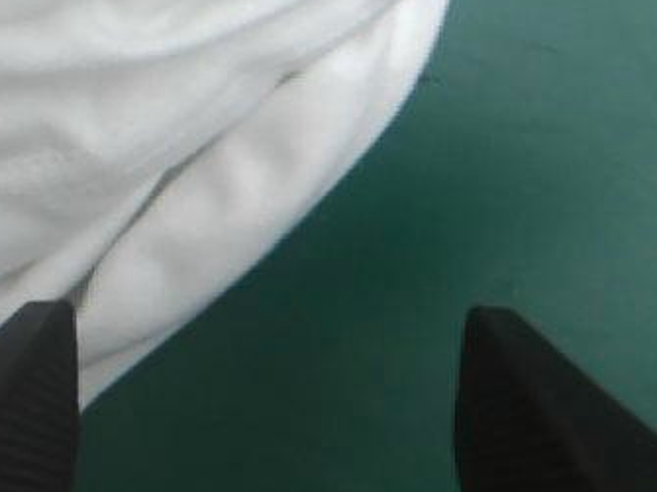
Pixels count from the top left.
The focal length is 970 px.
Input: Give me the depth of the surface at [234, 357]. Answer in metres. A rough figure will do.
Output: 0.15 meters
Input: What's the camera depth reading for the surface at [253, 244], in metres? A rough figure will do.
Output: 0.13 meters
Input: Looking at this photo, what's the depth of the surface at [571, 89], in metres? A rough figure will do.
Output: 0.14 meters
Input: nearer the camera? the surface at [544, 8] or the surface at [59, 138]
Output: the surface at [59, 138]
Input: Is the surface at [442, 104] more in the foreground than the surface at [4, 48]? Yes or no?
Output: no
